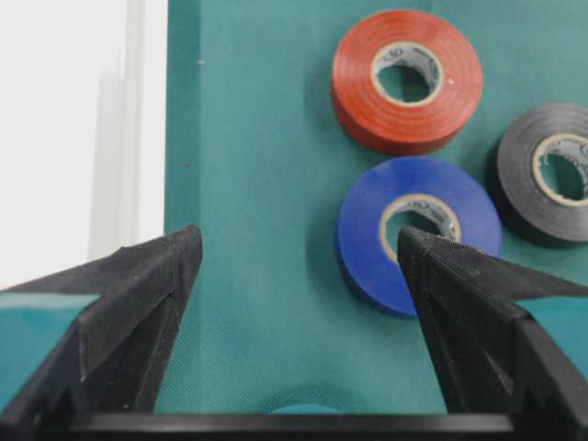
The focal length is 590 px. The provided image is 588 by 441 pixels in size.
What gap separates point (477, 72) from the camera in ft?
0.97

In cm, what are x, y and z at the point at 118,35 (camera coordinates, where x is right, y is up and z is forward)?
(-8.8, 9.7, 31.3)

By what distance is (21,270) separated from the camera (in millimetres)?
274

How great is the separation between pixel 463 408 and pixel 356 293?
155mm

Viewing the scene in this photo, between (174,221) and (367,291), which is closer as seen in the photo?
(367,291)

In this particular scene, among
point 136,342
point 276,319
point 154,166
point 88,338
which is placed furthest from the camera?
point 276,319

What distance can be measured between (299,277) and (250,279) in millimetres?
23

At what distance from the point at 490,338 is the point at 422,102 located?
20.7 centimetres

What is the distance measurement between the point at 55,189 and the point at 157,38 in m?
0.09

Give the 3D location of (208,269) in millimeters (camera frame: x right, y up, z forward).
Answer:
(-36, -25, 278)

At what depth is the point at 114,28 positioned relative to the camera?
0.31m

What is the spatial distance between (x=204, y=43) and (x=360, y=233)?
0.14m

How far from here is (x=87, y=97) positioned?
302mm

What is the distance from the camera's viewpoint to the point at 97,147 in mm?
294

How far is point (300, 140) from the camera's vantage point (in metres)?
0.30

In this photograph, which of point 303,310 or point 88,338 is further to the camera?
point 303,310

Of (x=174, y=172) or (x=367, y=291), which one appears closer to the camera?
(x=367, y=291)

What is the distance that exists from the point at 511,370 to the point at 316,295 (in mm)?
187

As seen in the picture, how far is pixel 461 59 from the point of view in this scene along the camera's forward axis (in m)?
0.30

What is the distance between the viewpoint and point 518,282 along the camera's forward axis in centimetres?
10.8

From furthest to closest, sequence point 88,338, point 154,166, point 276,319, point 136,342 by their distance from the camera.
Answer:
1. point 276,319
2. point 154,166
3. point 136,342
4. point 88,338

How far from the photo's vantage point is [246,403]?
0.853ft

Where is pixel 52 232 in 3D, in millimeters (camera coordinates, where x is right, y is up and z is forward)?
(-111, -8, 280)
